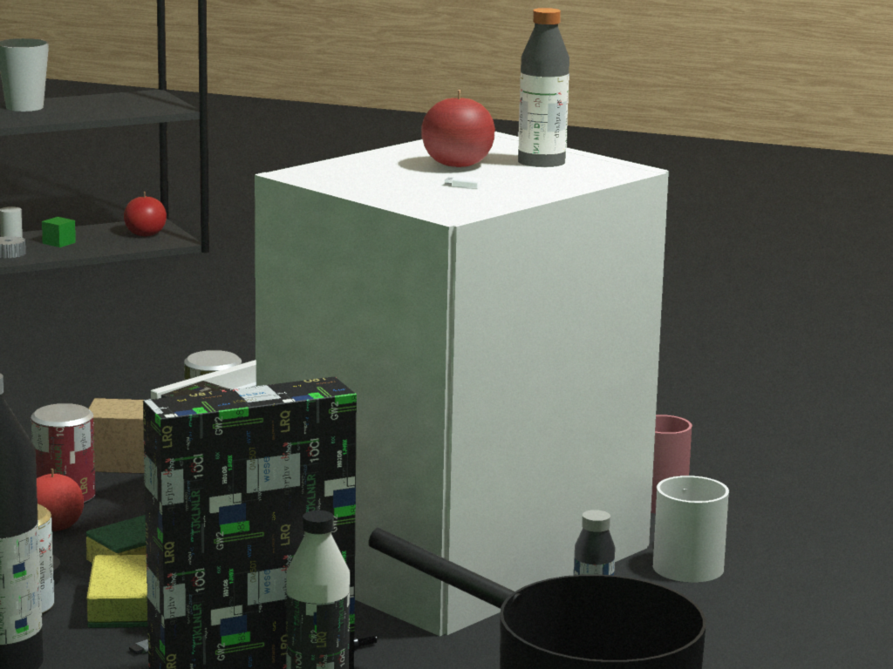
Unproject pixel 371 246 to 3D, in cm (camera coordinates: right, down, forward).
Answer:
(-7.9, -9.2, 235.9)

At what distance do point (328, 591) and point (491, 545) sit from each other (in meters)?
0.284

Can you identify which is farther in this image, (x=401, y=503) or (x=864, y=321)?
(x=864, y=321)

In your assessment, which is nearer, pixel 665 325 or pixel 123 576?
pixel 123 576

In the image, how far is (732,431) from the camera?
303.5 cm

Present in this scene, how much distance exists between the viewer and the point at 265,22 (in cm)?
497.0

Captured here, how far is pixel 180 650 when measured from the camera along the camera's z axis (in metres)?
2.238

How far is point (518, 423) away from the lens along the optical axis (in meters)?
2.421

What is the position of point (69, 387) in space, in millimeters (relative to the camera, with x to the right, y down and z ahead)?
(-526, 74, 3150)

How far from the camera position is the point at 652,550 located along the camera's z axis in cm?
264.5

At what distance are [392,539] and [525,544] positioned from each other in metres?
0.227

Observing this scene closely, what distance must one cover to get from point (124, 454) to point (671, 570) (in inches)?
28.49

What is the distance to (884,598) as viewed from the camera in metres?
2.527

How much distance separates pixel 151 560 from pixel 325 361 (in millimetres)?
327

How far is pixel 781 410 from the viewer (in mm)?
3118

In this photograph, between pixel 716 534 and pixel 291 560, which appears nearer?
pixel 291 560

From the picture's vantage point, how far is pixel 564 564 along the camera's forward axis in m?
2.539
